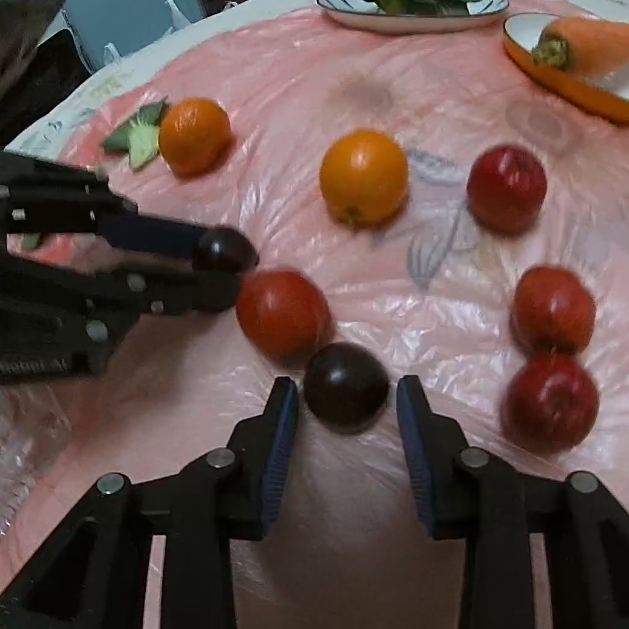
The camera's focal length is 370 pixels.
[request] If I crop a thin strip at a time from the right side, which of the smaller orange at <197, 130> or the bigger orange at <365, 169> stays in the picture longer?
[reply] the smaller orange
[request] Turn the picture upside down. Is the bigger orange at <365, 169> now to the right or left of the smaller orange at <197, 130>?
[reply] left
